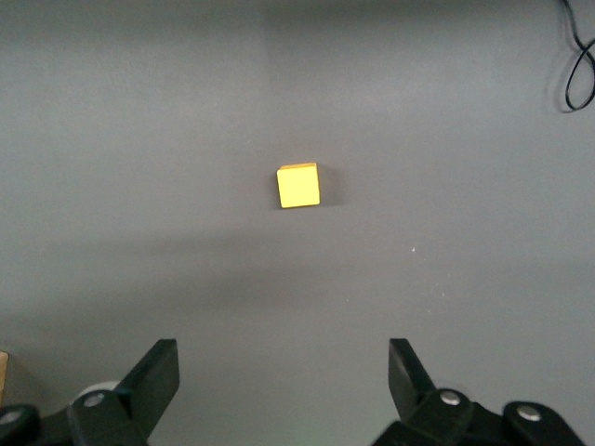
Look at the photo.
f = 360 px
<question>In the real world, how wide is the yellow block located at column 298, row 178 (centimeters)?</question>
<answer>5.1</answer>
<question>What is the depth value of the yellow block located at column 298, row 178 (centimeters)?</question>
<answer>46.5</answer>
